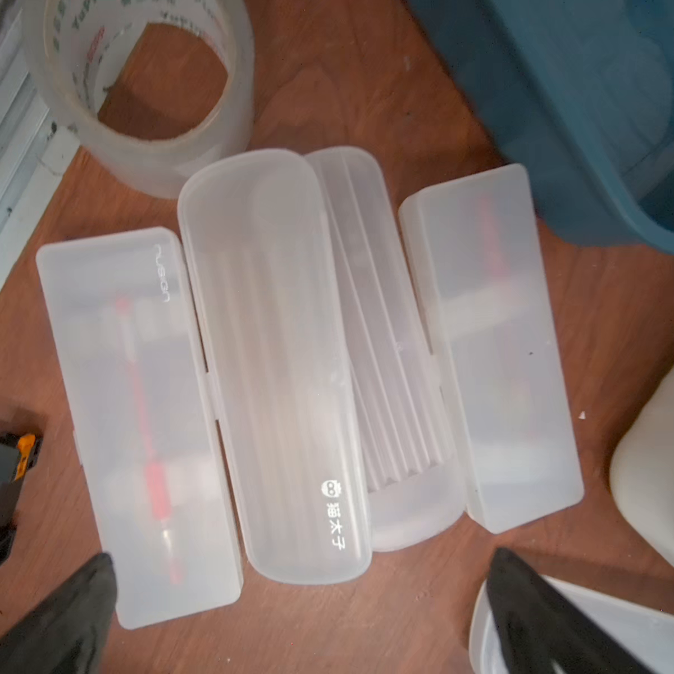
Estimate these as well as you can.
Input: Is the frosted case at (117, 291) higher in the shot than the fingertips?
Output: Yes
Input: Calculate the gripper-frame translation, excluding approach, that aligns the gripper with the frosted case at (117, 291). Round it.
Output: Left by 4 in, up by 1 in
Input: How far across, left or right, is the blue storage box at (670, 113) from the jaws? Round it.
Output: Right by 9 in
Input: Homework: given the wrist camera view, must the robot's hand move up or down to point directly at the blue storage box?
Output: Up
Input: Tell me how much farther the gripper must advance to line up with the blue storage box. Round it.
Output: 9 in
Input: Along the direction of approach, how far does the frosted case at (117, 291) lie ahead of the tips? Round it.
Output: 5 in
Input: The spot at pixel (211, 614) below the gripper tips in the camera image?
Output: Yes
